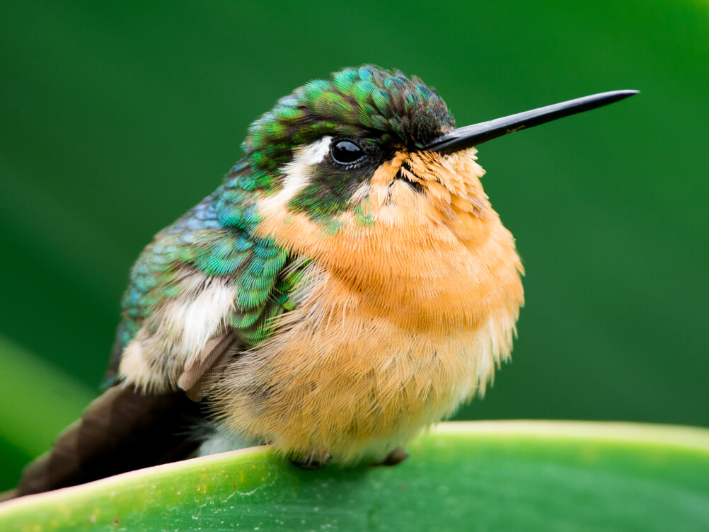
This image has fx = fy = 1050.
> width of the bird perched on leaf seen at (x=315, y=293)? Roughly is fine.
0.03 m
